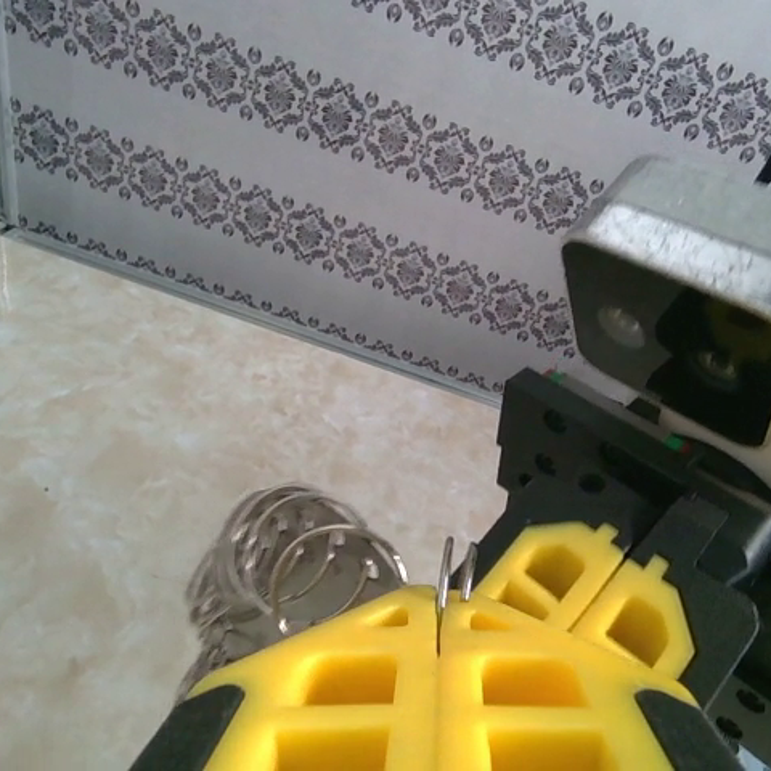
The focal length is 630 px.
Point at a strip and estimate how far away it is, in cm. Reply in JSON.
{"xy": [249, 216], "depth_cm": 69.9}
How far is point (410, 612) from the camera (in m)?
0.082
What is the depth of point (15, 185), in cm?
70.7
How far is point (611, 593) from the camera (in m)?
0.122
